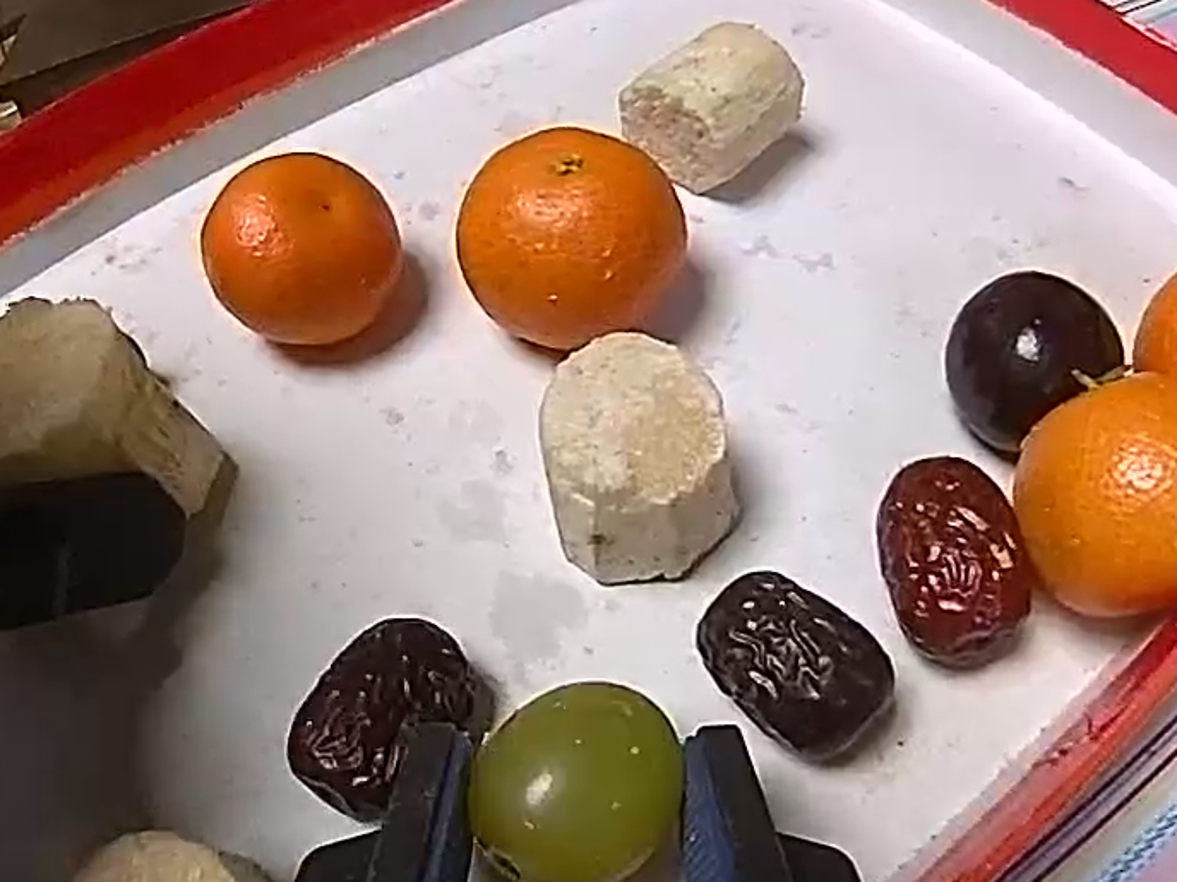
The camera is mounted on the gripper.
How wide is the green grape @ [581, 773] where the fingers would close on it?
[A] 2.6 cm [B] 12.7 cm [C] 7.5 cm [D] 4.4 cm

[A] 2.6 cm

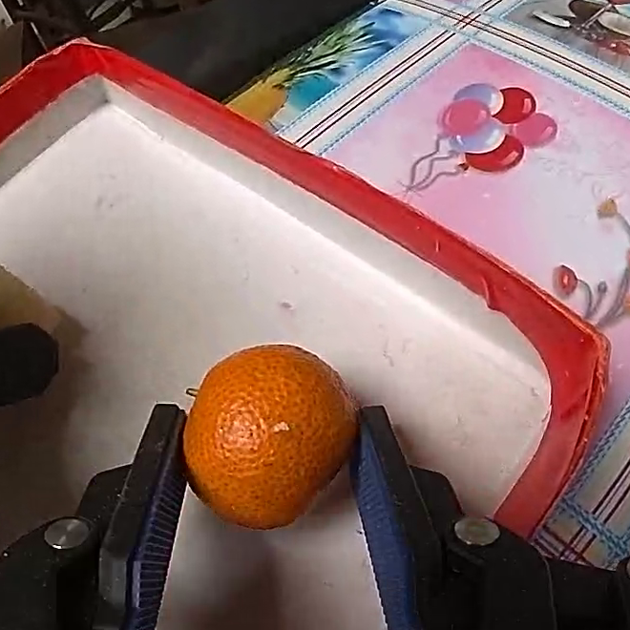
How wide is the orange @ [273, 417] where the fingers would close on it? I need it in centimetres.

3.0 cm

